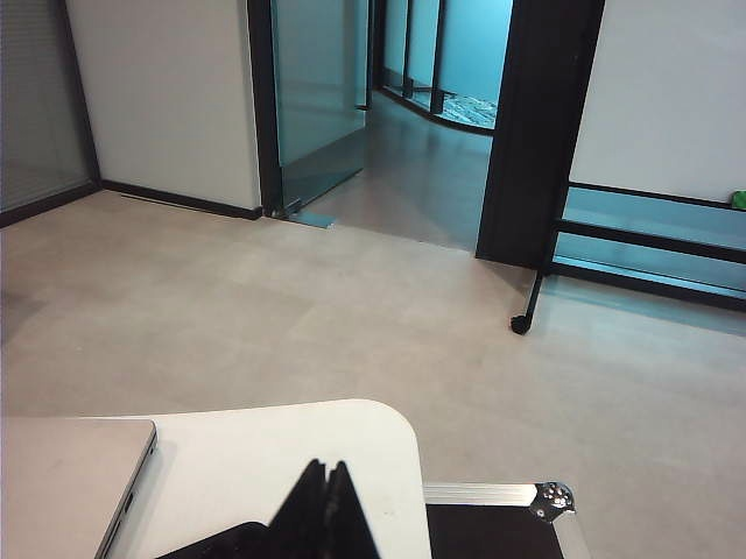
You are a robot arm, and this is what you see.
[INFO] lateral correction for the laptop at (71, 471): left
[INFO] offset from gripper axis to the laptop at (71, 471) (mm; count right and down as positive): -199, 212
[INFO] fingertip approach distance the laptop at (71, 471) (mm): 167
